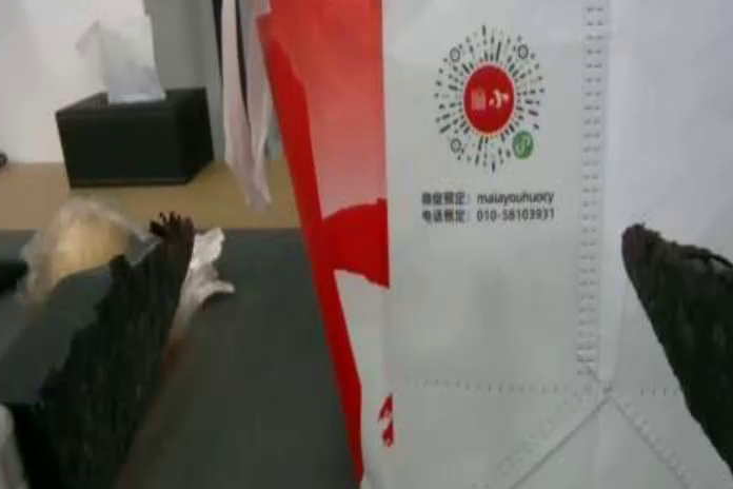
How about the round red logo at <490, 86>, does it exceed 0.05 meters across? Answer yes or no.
No
